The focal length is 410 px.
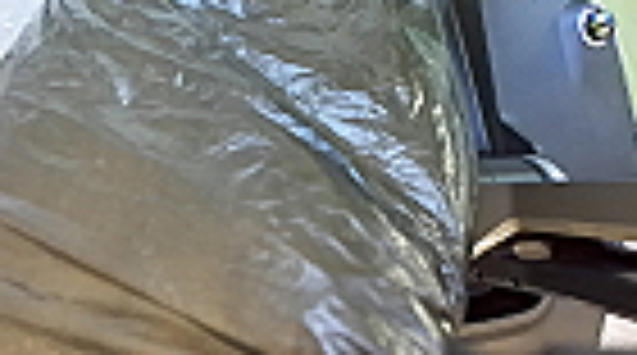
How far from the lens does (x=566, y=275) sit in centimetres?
25.4

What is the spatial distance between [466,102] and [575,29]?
0.679 feet

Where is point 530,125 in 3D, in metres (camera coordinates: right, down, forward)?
(0.274, -0.068, 0.530)

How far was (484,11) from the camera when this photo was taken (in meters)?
0.533

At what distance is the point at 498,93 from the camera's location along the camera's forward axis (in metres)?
0.521

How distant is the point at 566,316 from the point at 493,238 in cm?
28.0

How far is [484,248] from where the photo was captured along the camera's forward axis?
0.298 metres

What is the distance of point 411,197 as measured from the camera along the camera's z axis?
0.451 ft

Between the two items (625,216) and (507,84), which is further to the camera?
(507,84)

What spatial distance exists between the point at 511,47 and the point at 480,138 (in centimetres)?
13.4

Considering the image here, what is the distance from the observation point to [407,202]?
137mm

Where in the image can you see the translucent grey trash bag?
[225,166]

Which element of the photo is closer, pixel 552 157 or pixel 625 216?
pixel 625 216

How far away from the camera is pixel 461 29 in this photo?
554 mm

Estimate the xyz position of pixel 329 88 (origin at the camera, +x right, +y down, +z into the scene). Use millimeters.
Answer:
(4, -32, 150)

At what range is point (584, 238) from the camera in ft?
0.861

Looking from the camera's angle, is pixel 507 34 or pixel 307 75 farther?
pixel 507 34
